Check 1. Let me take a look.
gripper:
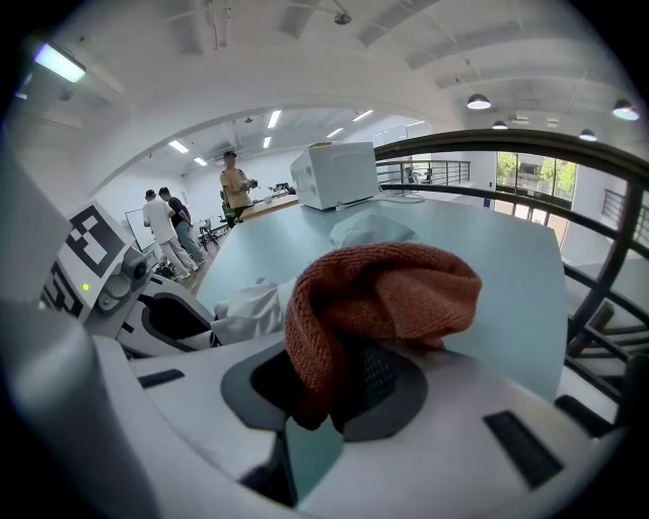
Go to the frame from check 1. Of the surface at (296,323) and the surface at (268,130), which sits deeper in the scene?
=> The surface at (268,130) is the farther one.
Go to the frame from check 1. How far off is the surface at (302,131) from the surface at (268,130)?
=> About 131.3 cm apart.
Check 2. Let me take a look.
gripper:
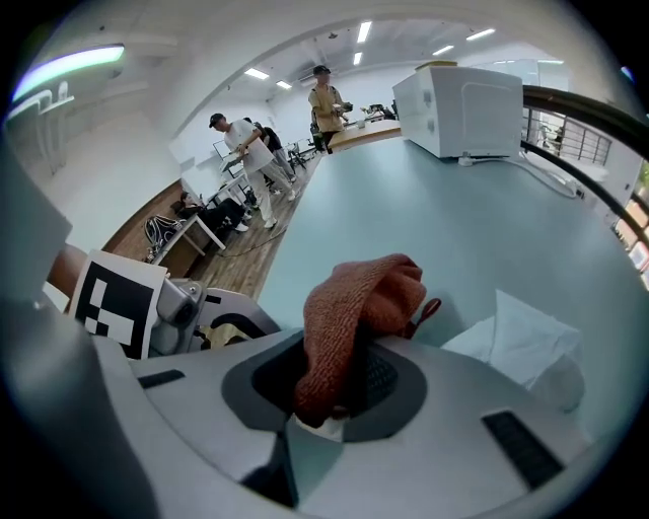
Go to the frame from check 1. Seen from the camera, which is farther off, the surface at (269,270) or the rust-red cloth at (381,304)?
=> The surface at (269,270) is more distant.
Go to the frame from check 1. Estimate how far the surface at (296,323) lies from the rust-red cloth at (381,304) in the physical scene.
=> Looks like 4.7 cm.
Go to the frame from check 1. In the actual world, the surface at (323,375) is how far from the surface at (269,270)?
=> ~26.7 cm
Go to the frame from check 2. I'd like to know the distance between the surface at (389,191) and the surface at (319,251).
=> Straight line: 22.1 cm.
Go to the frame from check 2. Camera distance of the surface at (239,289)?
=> It's 154.7 cm away.
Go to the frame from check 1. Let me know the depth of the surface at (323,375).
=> Approximately 6.2 cm.
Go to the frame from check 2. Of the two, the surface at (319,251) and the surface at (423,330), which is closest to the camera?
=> The surface at (423,330) is the nearer one.
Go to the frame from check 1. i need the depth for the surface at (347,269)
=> It's roughly 7.7 cm from the lens.
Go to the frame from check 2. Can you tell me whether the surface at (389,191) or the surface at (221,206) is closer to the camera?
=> It looks like the surface at (389,191) is nearer.
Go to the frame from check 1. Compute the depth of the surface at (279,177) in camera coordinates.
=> About 538.9 cm.
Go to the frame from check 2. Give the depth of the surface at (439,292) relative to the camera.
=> It's roughly 15.2 cm from the lens.
